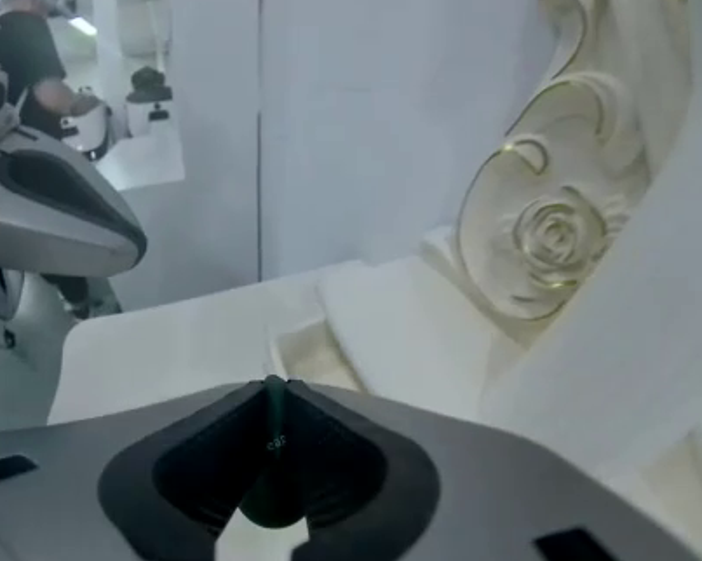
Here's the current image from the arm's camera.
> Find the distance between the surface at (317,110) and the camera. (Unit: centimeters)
44.3
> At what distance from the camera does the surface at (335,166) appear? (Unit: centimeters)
44.5
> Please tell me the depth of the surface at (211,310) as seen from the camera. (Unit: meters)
0.304
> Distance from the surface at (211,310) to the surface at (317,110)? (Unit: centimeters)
40.9
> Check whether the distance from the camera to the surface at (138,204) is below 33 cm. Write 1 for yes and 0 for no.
0
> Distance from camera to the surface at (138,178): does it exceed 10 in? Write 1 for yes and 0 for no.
1
